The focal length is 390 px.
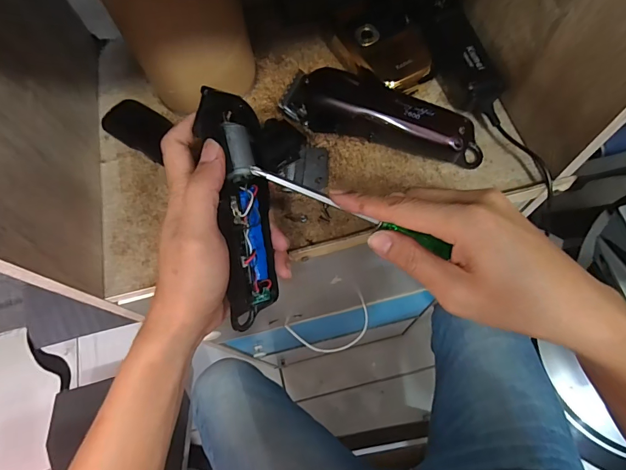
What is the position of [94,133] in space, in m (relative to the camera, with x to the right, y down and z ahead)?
(-0.208, -0.096, 0.370)

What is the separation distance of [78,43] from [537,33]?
413 mm

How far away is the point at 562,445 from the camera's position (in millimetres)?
513

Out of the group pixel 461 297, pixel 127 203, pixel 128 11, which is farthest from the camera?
pixel 127 203

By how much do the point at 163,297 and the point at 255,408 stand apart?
0.417 meters

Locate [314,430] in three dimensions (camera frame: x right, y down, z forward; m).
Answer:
(0.002, 0.299, 0.594)

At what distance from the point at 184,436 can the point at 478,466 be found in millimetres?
691

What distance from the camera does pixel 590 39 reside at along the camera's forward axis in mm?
249

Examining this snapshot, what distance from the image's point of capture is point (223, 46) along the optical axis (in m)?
0.329

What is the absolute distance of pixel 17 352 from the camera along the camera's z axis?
1.244 meters

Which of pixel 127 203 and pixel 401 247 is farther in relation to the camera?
pixel 127 203

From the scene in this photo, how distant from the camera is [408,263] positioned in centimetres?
26.0

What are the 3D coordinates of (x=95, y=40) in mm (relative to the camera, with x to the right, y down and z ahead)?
(-234, -209, 419)

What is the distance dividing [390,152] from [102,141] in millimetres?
276

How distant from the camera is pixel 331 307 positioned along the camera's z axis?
596mm

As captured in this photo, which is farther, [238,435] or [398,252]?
[238,435]

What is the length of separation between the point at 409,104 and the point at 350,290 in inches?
13.38

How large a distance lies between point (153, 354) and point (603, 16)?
1.153 feet

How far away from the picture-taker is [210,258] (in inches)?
9.75

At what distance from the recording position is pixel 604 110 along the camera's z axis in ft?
0.821

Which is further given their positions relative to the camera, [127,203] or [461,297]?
[127,203]

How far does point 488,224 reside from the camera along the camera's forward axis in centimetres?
22.5

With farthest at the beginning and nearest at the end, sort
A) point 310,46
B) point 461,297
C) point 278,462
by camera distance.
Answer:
1. point 278,462
2. point 310,46
3. point 461,297
